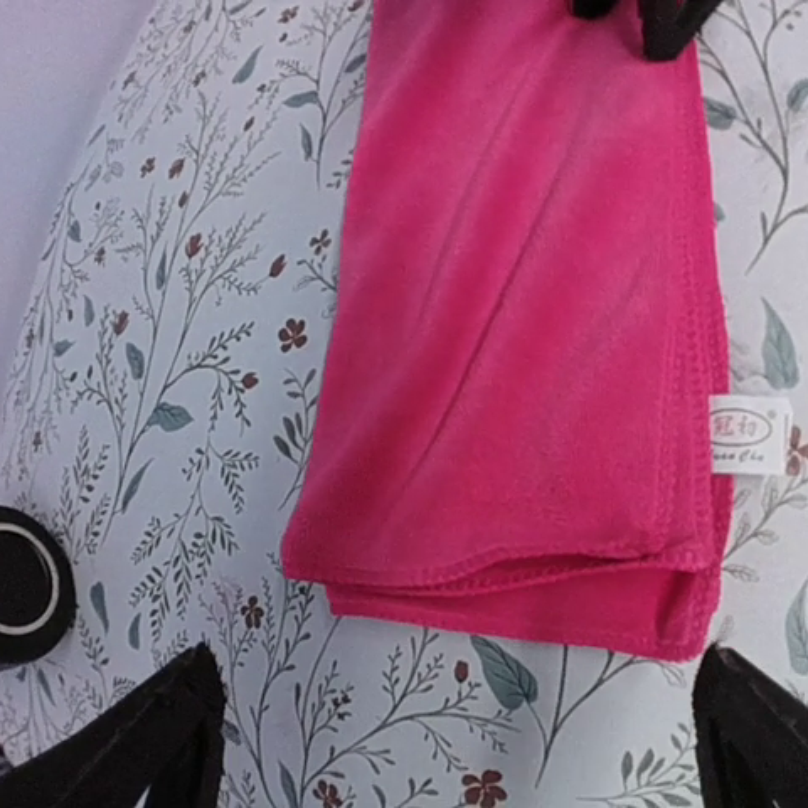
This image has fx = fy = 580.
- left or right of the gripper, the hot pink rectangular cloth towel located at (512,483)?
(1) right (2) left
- (1)
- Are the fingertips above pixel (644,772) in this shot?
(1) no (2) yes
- (2)
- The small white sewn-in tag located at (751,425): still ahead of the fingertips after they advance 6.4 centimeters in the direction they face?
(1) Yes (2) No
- (1)
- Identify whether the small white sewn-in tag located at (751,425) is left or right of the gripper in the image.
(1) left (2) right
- (2)
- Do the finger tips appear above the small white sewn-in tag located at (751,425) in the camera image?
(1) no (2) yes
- (1)
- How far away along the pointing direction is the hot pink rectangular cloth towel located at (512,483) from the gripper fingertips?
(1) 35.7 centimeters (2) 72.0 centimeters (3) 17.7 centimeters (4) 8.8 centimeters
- (4)
